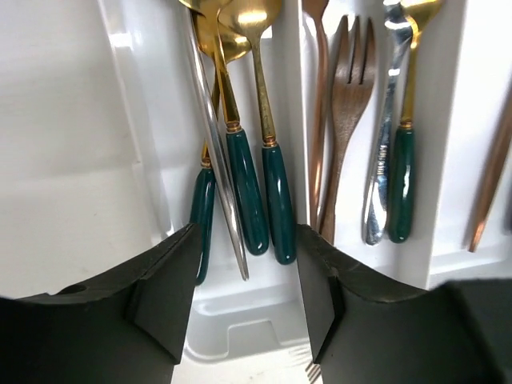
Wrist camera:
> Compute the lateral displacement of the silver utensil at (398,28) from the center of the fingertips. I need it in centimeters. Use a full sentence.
Laterally, the silver utensil at (398,28) lies away from the gripper tips by 7.9 centimeters right.
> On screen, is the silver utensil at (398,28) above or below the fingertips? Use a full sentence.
The silver utensil at (398,28) appears above the fingertips in the image.
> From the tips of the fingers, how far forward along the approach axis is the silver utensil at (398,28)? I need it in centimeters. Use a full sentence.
To be level with the silver utensil at (398,28), the gripper must still advance 8.7 centimeters.
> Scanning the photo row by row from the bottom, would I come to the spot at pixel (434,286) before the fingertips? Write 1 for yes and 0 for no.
1.
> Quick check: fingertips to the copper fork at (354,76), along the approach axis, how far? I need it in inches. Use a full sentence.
In the pointing direction, the distance still to close between the jaws and the copper fork at (354,76) is 3.0 inches.
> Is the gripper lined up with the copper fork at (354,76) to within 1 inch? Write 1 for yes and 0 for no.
0
